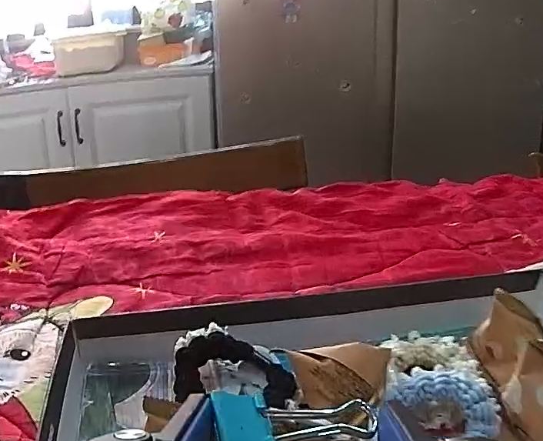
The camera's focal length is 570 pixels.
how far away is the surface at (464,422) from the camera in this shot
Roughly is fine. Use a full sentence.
Relative to the camera, the surface at (464,422) sits at a depth of 0.26 m.
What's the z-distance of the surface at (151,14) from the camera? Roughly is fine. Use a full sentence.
The camera sees the surface at (151,14) at a depth of 1.88 m.
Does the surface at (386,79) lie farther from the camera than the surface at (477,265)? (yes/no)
yes
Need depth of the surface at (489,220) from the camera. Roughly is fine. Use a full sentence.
Seen from the camera, the surface at (489,220) lies at a depth of 0.55 m.
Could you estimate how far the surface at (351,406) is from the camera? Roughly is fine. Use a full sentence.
The camera's distance to the surface at (351,406) comes out to 0.27 m.
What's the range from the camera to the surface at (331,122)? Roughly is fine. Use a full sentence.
The distance from the camera to the surface at (331,122) is 1.45 m.
